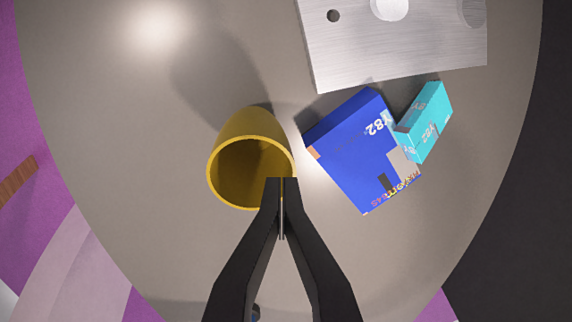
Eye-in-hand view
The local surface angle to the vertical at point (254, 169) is 7 degrees.
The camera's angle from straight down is 32 degrees.
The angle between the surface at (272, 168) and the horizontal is 85 degrees.
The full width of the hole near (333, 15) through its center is 0.011 metres.
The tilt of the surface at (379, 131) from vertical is 90 degrees.
